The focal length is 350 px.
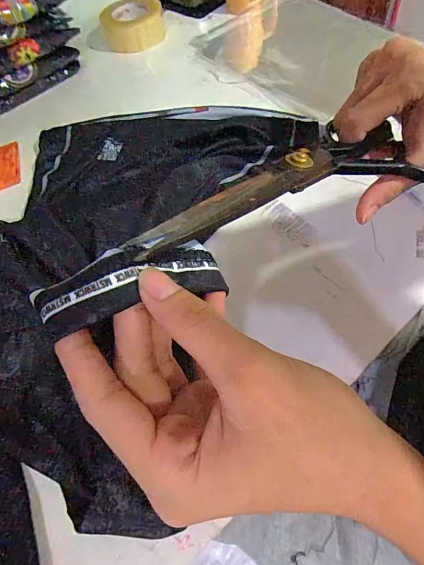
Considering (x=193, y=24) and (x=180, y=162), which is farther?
(x=193, y=24)

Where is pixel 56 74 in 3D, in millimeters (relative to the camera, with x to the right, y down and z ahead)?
(-297, -398, 672)

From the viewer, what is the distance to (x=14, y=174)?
1.807 ft

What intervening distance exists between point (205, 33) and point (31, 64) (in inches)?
13.58

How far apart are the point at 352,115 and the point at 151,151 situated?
0.38 meters

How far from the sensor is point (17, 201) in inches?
20.33

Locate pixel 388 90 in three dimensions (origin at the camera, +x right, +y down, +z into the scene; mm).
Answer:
(110, -119, 218)

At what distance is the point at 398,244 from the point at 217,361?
0.38 metres

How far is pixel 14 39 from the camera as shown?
59.3 centimetres

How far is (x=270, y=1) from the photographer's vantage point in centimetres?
73.1

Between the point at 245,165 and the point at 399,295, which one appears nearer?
the point at 399,295

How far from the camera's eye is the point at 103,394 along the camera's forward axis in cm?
12.3

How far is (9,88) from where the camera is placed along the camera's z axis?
0.63 meters

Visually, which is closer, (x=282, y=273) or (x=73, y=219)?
(x=282, y=273)

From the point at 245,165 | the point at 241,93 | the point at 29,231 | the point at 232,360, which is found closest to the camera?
the point at 232,360

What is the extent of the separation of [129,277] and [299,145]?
0.42 m

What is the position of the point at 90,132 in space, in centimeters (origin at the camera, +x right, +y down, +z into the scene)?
(-20.1, -24.8, 58.1)

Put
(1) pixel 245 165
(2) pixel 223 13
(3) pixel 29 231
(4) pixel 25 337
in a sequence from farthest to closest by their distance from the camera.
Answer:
(2) pixel 223 13
(1) pixel 245 165
(3) pixel 29 231
(4) pixel 25 337

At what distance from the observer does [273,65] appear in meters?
0.63

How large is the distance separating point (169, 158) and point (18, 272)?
0.27 metres

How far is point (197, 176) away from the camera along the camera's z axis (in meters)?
0.51

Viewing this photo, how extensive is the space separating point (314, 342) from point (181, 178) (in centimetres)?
29.6

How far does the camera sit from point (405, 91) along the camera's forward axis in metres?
0.21
